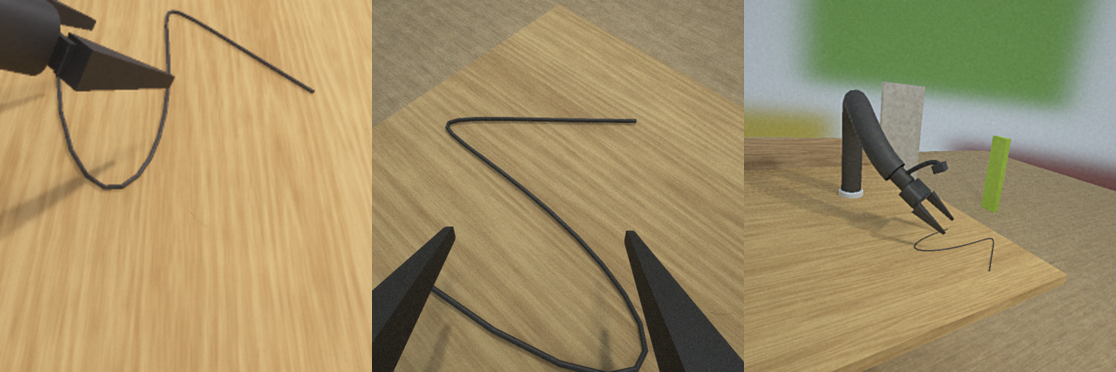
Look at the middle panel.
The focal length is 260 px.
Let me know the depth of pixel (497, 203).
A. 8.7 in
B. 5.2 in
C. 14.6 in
A
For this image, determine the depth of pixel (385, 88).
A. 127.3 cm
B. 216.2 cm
A
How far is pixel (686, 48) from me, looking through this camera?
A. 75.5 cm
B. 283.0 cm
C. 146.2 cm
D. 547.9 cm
C
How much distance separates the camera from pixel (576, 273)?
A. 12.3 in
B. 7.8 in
B
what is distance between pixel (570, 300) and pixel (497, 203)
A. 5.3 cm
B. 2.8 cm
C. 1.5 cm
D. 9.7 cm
D
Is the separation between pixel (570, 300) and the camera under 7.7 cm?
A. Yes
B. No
B
